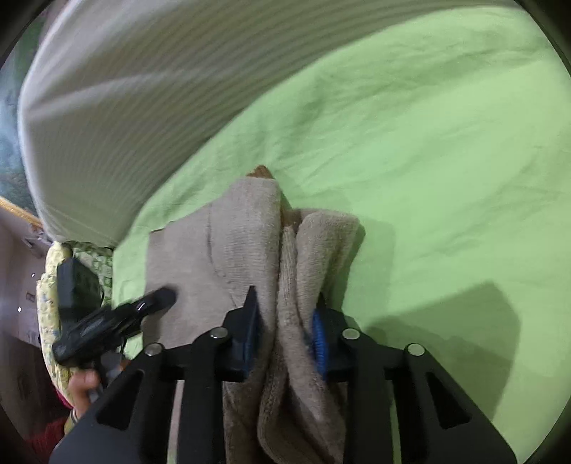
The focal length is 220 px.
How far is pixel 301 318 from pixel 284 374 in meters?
0.029

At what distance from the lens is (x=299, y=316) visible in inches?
3.90

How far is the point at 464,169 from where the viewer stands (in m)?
0.091

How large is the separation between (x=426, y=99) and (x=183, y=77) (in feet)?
0.718

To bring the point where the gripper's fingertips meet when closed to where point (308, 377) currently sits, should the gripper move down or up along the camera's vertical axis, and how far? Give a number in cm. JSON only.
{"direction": "down", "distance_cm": 2.6}

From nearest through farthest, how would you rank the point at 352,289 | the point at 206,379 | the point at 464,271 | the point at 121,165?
1. the point at 206,379
2. the point at 464,271
3. the point at 352,289
4. the point at 121,165

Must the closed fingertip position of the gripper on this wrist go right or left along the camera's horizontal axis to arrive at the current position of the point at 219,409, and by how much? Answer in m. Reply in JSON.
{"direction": "left", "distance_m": 0.020}

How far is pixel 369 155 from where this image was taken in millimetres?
132

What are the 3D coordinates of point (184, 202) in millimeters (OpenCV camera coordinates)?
(-124, -41, 254)

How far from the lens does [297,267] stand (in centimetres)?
10.9

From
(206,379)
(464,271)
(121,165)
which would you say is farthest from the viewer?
(121,165)

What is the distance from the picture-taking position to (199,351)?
6.7cm

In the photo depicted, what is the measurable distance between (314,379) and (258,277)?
0.190ft

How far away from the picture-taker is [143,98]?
16.7 cm

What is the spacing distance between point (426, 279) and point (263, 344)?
9.0cm

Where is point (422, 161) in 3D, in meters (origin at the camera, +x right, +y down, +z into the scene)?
(0.087, -0.045, 0.110)

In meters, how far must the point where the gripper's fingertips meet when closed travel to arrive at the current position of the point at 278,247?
0.032

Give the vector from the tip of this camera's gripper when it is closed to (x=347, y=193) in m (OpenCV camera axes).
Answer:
(0.042, -0.064, 0.010)

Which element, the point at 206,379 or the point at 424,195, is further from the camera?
the point at 424,195

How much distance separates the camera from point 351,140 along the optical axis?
0.464 feet

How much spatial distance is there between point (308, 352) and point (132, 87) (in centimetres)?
27.8

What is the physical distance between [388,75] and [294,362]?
206 millimetres

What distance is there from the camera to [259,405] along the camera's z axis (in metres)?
0.083

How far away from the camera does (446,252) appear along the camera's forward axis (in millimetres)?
92

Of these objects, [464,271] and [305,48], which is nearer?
[464,271]

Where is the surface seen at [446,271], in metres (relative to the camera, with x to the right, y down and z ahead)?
(0.087, 0.020, 0.090)
